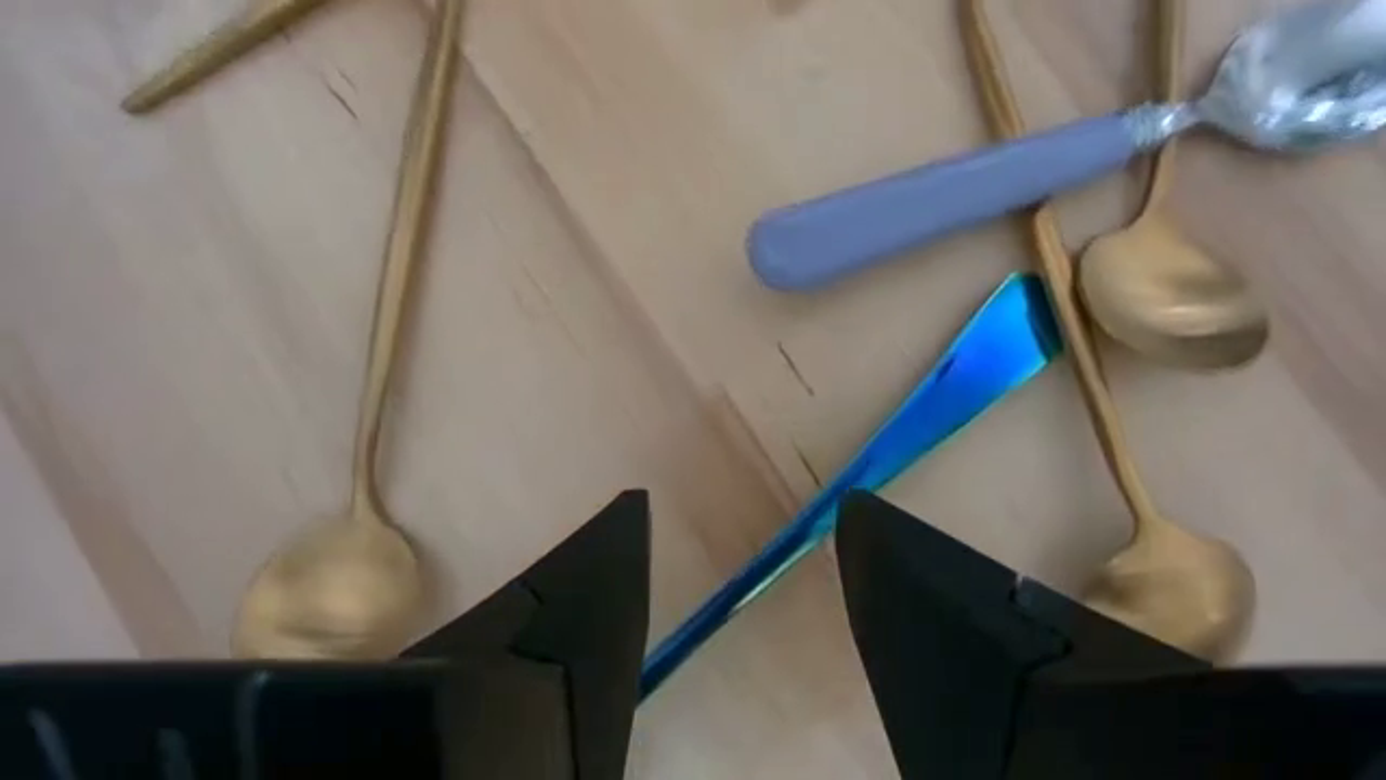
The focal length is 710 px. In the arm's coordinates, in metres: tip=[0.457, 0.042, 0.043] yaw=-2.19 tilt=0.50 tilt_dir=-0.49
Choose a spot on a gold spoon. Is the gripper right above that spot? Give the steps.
Gold spoon: at (1177, 586)
Spot straight below the gripper: (752, 504)
Gap right in the image ≈ 0.086 m
Gap up in the image ≈ -0.016 m
Image right, in the arm's axes = (cos(yaw), sin(yaw)) = (cos(-2.19), sin(-2.19)) = (-0.580, -0.814)
Image up, in the arm's axes = (-sin(yaw), cos(yaw)) = (0.814, -0.580)
Move = gap right · image right + gap up · image up = 0.086 · (-0.580, -0.814) + (-0.016) · (0.814, -0.580) = (-0.063, -0.061) m
Goal = tip + move = (0.457, 0.042) + (-0.063, -0.061) = (0.394, -0.019) m
Distance to move = √((-0.063)² + (-0.061)²) = 0.088 m
Lined up (within 0.02 m)? 0.088 ≥ 0.02, so no
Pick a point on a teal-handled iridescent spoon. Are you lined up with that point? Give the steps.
Teal-handled iridescent spoon: at (1008, 345)
Spot straight below the gripper: (752, 504)
Gap right in the image ≈ 0.057 m
Gap up in the image ≈ 0.036 m
Image right, in the arm's axes = (cos(yaw), sin(yaw)) = (cos(-2.19), sin(-2.19)) = (-0.580, -0.814)
Image up, in the arm's axes = (-sin(yaw), cos(yaw)) = (0.814, -0.580)
Move = gap right · image right + gap up · image up = 0.057 · (-0.580, -0.814) + 0.036 · (0.814, -0.580) = (-0.004, -0.067) m
Goal = tip + move = (0.457, 0.042) + (-0.004, -0.067) = (0.453, -0.025) m
Distance to move = √((-0.004)² + (-0.067)²) = 0.067 m
Lined up (within 0.02 m)? 0.067 ≥ 0.02, so no
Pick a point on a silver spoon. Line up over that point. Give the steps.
Silver spoon: at (1291, 98)
Spot straight below the gripper: (752, 504)
Gap right in the image ≈ 0.120 m
Gap up in the image ≈ 0.089 m
Image right, in the arm's axes = (cos(yaw), sin(yaw)) = (cos(-2.19), sin(-2.19)) = (-0.580, -0.814)
Image up, in the arm's axes = (-sin(yaw), cos(yaw)) = (0.814, -0.580)
Move = gap right · image right + gap up · image up = 0.120 · (-0.580, -0.814) + 0.089 · (0.814, -0.580) = (0.003, -0.149) m
Goal = tip + move = (0.457, 0.042) + (0.003, -0.149) = (0.460, -0.107) m
Distance to move = √(0.003² + (-0.149)²) = 0.149 m
Lined up to begin with (within 0.02 m)? 0.149 ≥ 0.02, so no
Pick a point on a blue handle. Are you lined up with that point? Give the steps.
Blue handle: at (819, 239)
Spot straight below the gripper: (752, 504)
Gap right in the image ≈ 0.014 m
Gap up in the image ≈ 0.055 m
Image right, in the arm's axes = (cos(yaw), sin(yaw)) = (cos(-2.19), sin(-2.19)) = (-0.580, -0.814)
Image up, in the arm's axes = (-sin(yaw), cos(yaw)) = (0.814, -0.580)
Move = gap right · image right + gap up · image up = 0.014 · (-0.580, -0.814) + 0.055 · (0.814, -0.580) = (0.037, -0.043) m
Goal = tip + move = (0.457, 0.042) + (0.037, -0.043) = (0.494, -0.001) m
Distance to move = √(0.037² + (-0.043)²) = 0.057 m
Lined up (within 0.02 m)? 0.057 ≥ 0.02, so no
